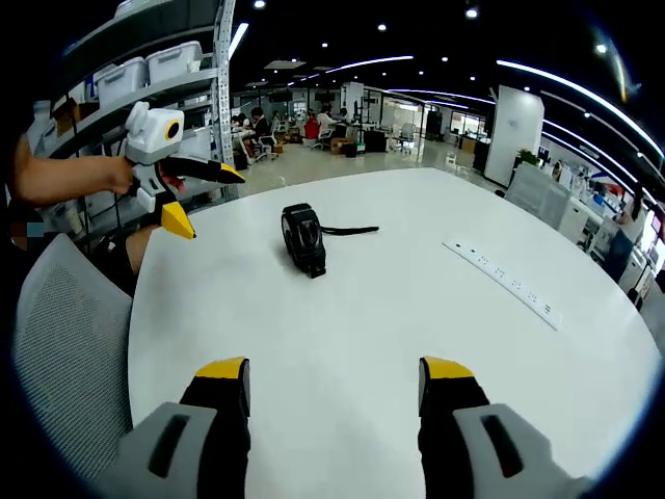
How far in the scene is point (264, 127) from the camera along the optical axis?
3.58 metres

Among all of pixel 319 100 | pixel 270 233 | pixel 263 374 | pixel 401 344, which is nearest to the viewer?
pixel 263 374

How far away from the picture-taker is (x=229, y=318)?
251mm

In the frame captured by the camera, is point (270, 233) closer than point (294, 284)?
No

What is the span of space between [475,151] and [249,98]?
6183 millimetres

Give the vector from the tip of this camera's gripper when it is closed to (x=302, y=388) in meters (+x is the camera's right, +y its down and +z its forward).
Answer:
(-0.037, 0.068, 0.063)

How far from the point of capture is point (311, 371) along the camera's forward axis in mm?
204

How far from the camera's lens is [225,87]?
2.115 feet

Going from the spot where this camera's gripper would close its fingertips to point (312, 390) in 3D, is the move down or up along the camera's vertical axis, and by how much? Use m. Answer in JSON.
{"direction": "down", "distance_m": 0.069}

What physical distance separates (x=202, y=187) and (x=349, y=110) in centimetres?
558.0

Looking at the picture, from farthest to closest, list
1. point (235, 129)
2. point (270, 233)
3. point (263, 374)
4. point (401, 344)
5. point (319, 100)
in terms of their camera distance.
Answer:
point (319, 100) > point (235, 129) > point (270, 233) > point (401, 344) > point (263, 374)

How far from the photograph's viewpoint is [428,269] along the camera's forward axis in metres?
0.34

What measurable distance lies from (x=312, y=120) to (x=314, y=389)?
18.357 ft

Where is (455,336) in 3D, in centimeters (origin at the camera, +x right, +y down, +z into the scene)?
(15.0, 9.9, 23.4)

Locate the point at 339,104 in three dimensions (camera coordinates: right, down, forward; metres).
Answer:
(0.082, -4.333, 5.125)

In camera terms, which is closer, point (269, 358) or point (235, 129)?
point (269, 358)

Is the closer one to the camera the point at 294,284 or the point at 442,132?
the point at 294,284

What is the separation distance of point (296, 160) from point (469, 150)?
15.524 feet

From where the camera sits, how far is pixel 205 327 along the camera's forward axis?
9.25 inches

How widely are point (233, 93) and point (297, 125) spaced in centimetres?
216.7

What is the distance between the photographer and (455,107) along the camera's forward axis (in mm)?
4625

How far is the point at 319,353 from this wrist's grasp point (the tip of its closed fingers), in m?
0.11

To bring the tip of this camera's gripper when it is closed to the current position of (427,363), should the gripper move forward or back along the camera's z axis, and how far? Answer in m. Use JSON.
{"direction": "back", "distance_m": 0.035}

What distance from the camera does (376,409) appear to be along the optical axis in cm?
17.1

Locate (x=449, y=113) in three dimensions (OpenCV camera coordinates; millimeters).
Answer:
(3389, -4307, 4893)

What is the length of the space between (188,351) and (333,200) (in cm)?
46.4

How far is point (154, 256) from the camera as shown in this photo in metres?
0.35
